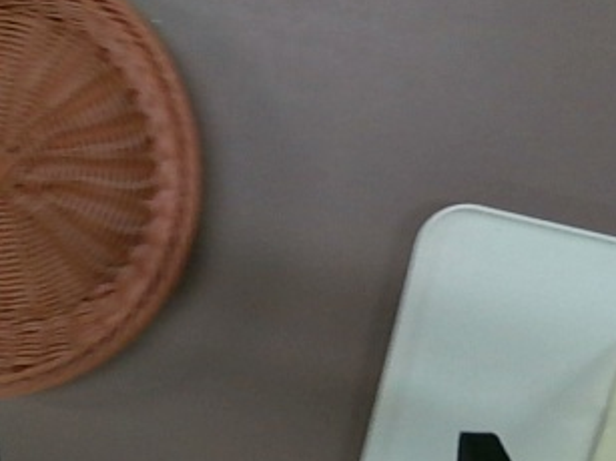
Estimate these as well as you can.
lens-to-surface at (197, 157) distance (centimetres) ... 48.5
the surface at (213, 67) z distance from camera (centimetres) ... 52.7
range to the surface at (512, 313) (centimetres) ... 54.7
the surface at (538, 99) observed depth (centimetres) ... 52.7
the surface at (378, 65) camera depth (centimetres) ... 52.6
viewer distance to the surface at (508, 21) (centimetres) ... 52.0
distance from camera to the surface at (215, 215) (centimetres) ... 54.2
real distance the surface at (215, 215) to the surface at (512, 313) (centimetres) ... 21.7
